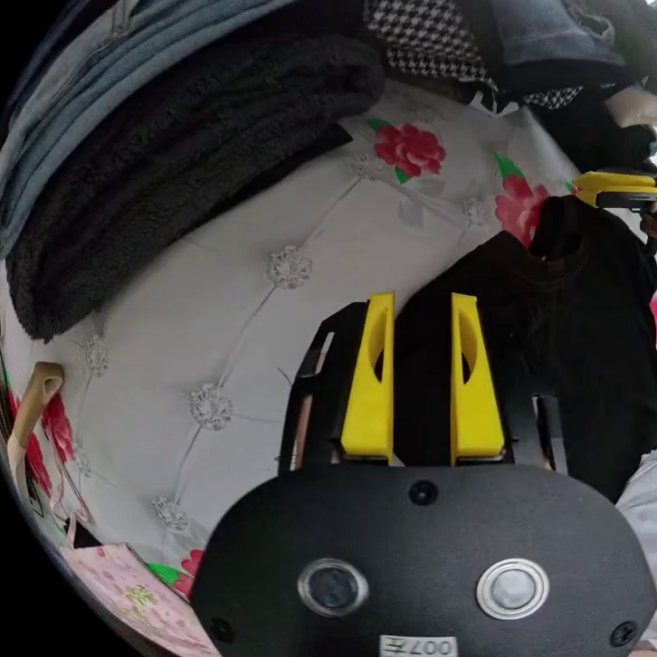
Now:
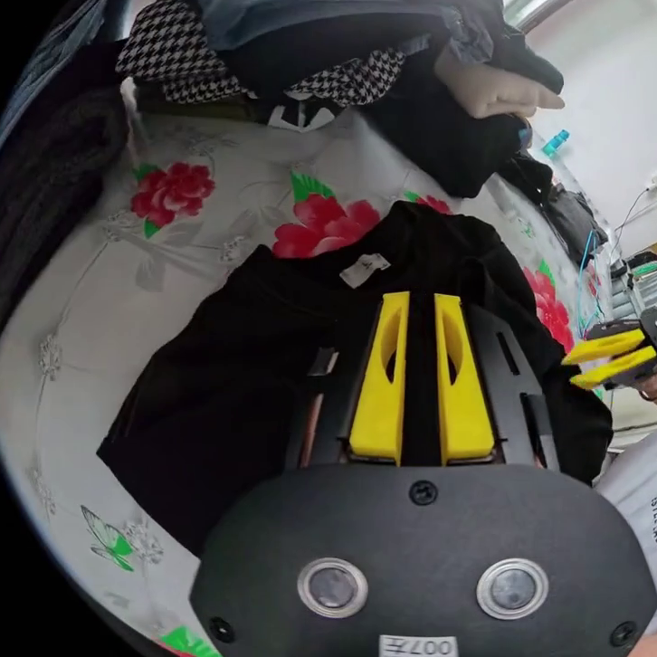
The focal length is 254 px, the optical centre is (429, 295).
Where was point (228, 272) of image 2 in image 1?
[470, 225]
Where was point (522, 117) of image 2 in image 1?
[653, 129]
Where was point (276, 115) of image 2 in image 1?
[476, 99]
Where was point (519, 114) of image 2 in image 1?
[651, 127]
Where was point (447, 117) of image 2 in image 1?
[598, 122]
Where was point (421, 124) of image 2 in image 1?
[577, 124]
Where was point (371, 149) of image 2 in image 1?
[538, 138]
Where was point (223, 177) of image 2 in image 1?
[449, 146]
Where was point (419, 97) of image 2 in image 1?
[578, 100]
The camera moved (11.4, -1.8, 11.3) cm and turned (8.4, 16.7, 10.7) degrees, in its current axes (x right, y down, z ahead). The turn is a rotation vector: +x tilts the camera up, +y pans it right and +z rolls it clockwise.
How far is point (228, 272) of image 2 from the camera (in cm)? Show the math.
In image 1: (470, 225)
Lens distortion: too large to triangulate
Depth by eye ≈ 16.6 cm
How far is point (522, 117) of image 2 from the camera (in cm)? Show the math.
In image 1: (653, 129)
Lens distortion: too large to triangulate
Depth by eye ≈ 43.6 cm
